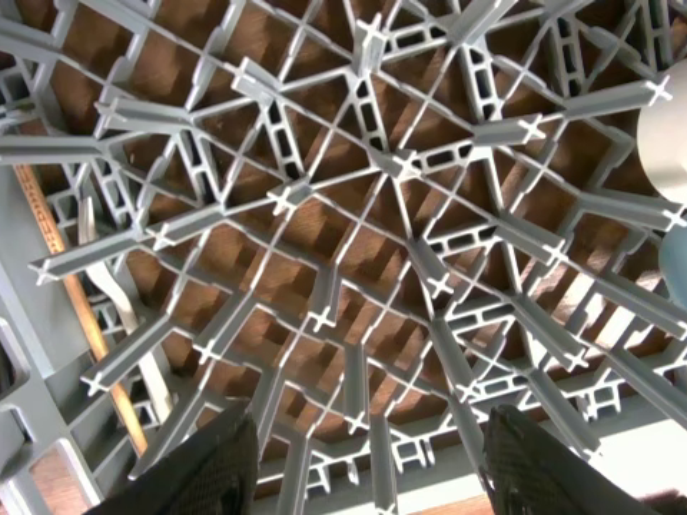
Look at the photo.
I want to know how far the spot at column 471, row 449 is from the camera.
Roughly 248 millimeters
I want to know how far the spot at column 6, row 156 is from the camera.
Roughly 197 millimeters
I want to know how far the spot at column 143, row 283 is from the camera.
Roughly 299 millimeters
I want to know how far the spot at column 128, row 283 is from the camera.
Roughly 291 millimeters
